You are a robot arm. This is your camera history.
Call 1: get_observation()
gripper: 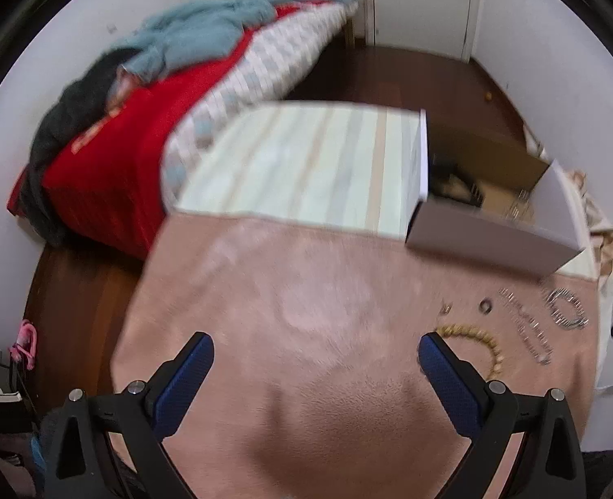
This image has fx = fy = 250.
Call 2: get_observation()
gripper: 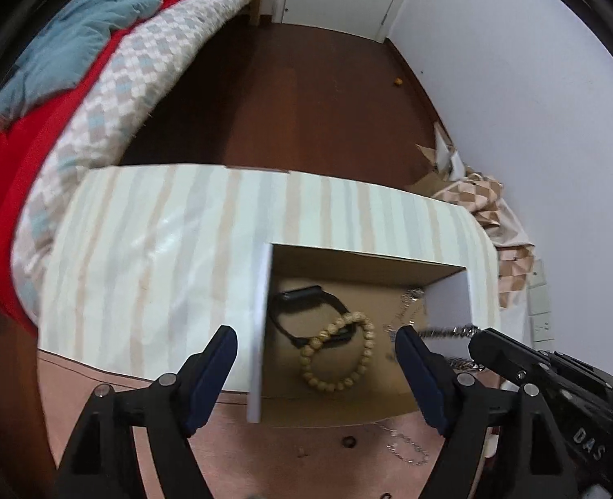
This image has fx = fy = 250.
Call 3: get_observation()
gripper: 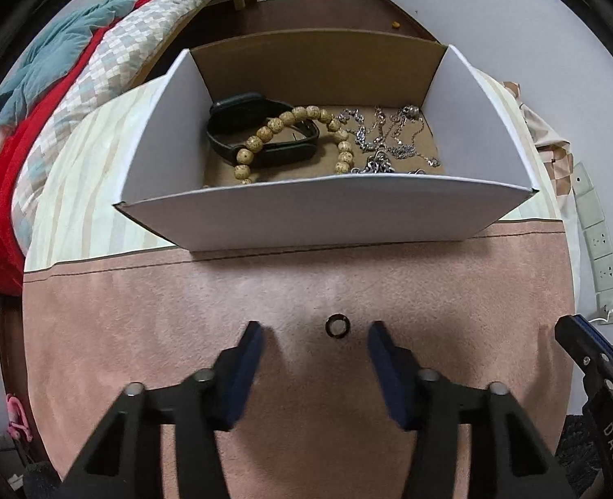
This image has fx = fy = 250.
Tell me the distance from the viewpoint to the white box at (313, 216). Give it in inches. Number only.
4.0

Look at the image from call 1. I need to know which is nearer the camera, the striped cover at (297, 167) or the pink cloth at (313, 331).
pink cloth

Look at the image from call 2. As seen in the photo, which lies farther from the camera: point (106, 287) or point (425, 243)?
point (425, 243)

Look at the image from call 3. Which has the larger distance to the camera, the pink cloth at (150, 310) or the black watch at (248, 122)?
black watch

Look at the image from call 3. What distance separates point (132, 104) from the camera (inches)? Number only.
7.9

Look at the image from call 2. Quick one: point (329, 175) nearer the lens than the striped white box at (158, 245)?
No.

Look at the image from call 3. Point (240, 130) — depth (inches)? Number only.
6.4

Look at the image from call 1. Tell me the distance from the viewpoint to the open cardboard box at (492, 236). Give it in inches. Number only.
6.5

